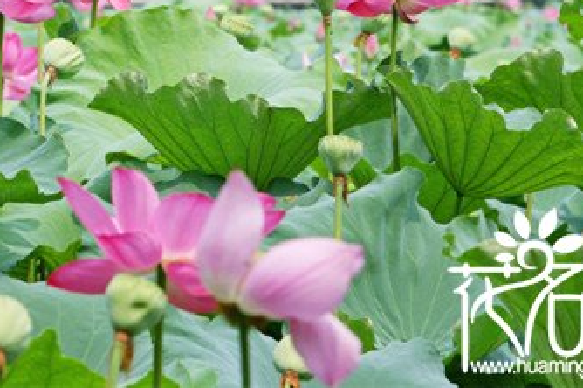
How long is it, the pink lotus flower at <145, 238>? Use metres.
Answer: 0.24 m.
